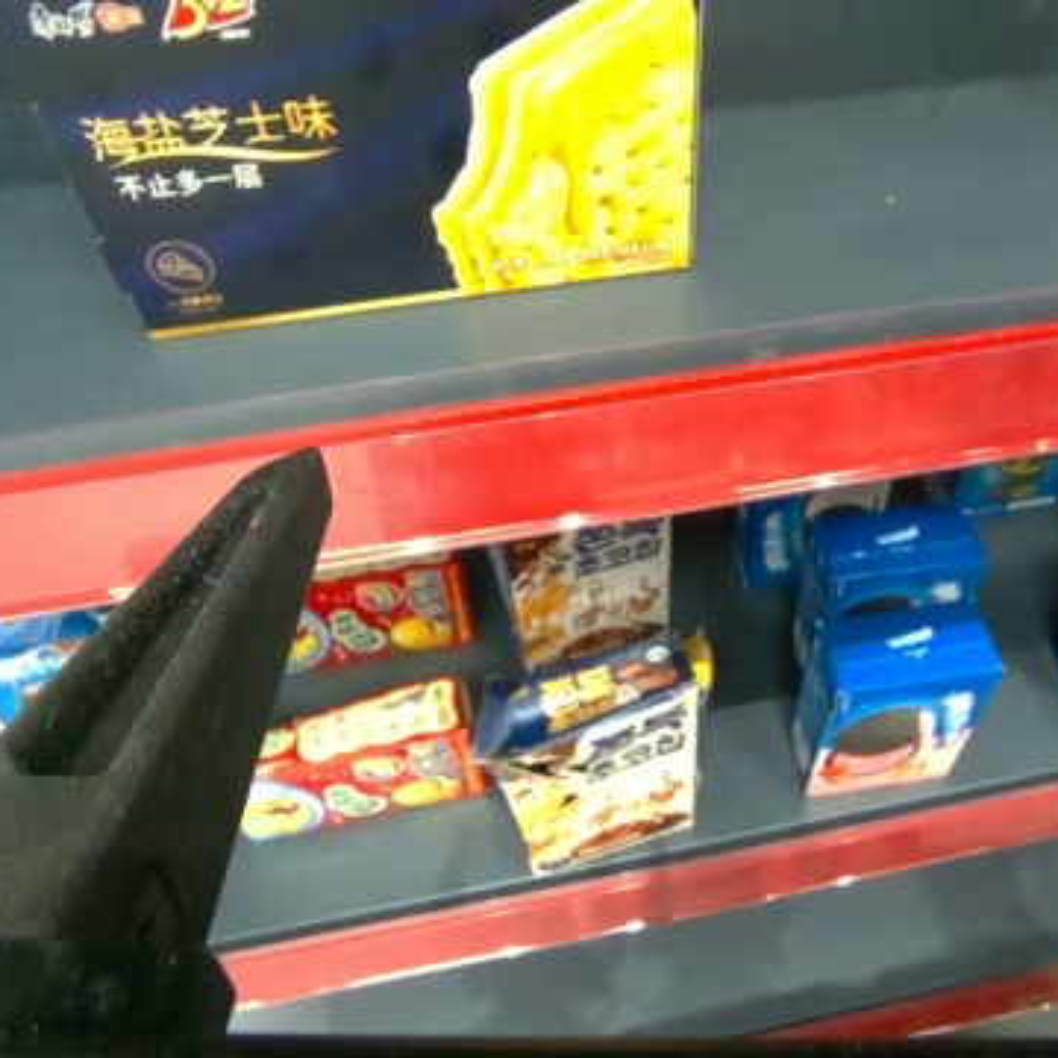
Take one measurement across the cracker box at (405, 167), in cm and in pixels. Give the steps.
Real size: about 16.0 cm
Edge pixels: (66, 167), (692, 167)
Size in pixels = 692 - 66 = 626 px
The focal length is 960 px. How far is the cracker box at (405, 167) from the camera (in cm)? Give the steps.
Distance = focal length * real size / size in pixels = 960 * 16.0 / 626 = 24.5 cm
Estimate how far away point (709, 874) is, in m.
0.584
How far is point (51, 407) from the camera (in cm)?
26.0
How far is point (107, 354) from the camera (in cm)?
27.3
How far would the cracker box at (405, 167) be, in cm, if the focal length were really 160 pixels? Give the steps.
Distance = focal length * real size / size in pixels = 160 * 16.0 / 626 = 4.1 cm
